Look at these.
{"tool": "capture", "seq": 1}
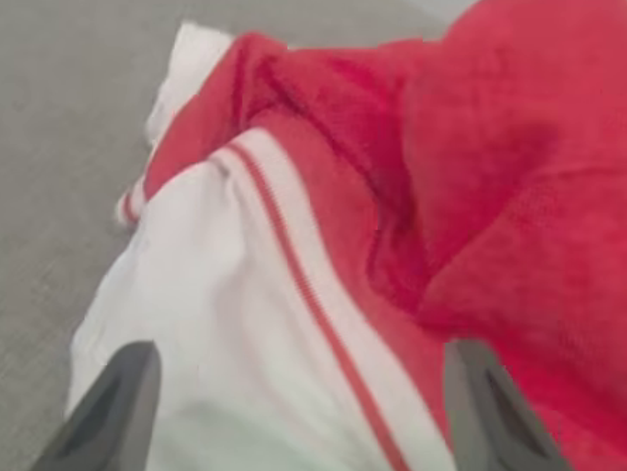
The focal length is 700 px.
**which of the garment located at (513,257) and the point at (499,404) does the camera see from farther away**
garment located at (513,257)

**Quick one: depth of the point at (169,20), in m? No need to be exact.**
0.28

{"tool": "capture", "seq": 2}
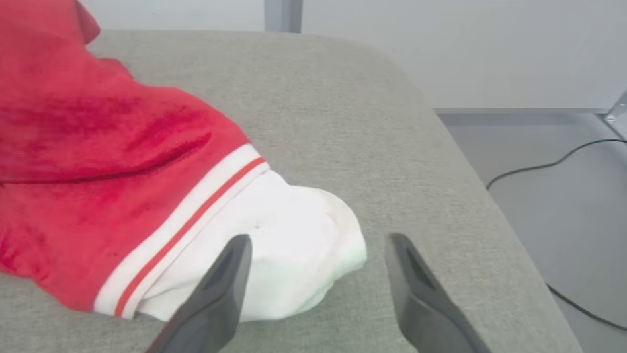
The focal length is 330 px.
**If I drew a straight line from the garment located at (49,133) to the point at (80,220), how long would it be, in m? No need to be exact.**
0.04

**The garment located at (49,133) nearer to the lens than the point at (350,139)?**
yes

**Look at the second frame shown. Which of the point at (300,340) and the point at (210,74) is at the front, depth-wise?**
point at (300,340)

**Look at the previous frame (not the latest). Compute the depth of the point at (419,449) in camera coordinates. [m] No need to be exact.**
0.14

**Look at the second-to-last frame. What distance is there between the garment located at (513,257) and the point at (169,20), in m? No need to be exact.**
0.19

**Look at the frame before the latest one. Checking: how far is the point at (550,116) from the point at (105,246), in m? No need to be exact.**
0.13

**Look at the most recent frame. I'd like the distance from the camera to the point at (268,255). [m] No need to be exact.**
0.15

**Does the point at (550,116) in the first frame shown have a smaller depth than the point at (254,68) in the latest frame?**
yes

